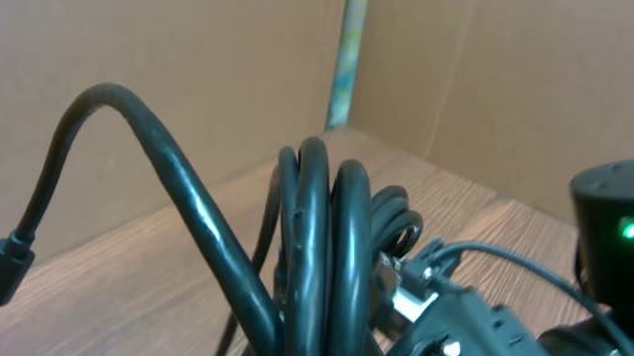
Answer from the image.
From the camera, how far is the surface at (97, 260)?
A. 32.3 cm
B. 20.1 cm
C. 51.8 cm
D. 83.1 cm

C

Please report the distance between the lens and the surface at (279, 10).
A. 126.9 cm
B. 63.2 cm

B

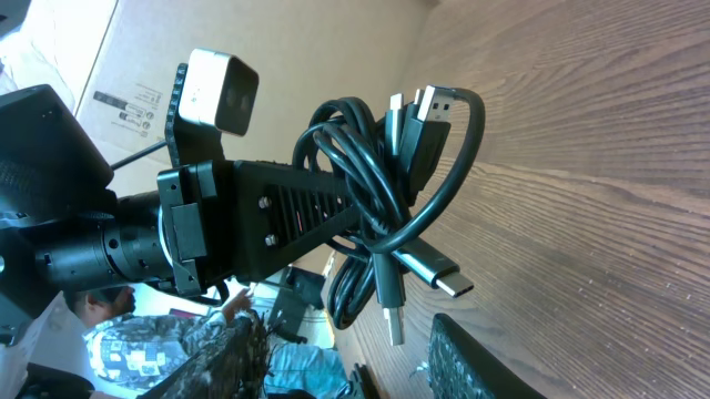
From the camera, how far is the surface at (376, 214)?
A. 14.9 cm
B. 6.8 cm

A

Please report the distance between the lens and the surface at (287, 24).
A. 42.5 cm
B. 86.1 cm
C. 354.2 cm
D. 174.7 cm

B

